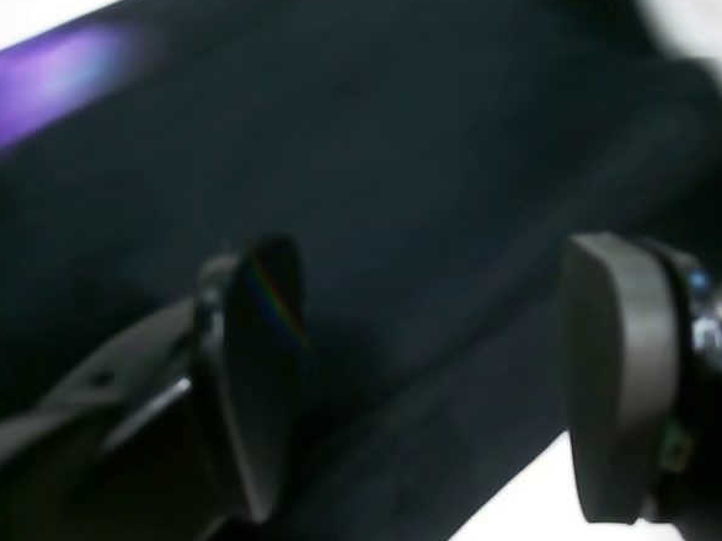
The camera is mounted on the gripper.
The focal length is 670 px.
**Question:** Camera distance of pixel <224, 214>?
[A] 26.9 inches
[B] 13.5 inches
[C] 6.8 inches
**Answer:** [C]

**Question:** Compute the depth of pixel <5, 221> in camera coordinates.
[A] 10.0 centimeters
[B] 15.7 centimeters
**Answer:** [B]

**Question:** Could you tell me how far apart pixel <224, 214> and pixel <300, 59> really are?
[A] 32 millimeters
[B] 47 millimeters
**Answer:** [B]

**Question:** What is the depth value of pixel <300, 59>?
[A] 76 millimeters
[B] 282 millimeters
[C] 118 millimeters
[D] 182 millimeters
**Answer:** [D]

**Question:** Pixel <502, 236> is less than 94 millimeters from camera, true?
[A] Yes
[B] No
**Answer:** [B]

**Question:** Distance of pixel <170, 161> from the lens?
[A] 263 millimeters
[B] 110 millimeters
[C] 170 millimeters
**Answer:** [C]

